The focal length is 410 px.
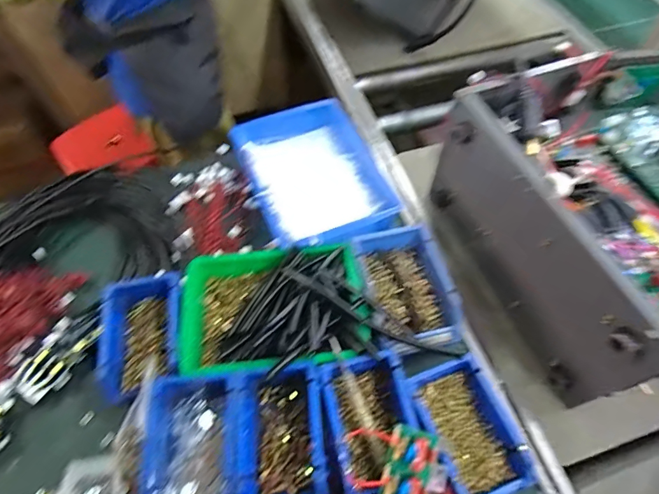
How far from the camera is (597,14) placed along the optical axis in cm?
133.0

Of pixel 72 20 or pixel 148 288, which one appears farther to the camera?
pixel 72 20

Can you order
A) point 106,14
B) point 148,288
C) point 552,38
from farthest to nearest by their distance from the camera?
point 552,38, point 106,14, point 148,288

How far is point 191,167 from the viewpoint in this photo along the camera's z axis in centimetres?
82.0

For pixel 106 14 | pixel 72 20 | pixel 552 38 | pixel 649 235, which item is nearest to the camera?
pixel 649 235

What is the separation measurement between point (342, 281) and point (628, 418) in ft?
1.501

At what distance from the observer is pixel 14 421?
0.556 meters

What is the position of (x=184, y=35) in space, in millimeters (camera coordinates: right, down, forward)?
(-306, -446, 881)

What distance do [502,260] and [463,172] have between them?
150 mm

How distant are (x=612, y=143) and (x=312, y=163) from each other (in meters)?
0.481

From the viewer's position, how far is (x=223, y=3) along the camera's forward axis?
1.285 meters

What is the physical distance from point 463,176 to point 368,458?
1.414ft

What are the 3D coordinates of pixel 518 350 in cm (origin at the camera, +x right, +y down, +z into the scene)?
(28.5, 15.6, 61.5)

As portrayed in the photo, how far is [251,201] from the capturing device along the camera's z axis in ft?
2.465

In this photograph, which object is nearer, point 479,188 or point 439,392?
point 439,392

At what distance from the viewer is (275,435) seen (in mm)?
531

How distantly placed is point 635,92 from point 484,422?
0.557 metres

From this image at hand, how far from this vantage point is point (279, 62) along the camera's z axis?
1480 millimetres

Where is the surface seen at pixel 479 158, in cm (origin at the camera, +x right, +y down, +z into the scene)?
(21.9, -12.9, 59.6)

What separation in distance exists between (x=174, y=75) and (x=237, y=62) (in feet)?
1.820

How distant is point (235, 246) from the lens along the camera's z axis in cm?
71.5

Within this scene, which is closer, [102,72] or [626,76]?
[626,76]

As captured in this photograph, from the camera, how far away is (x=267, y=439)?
529mm
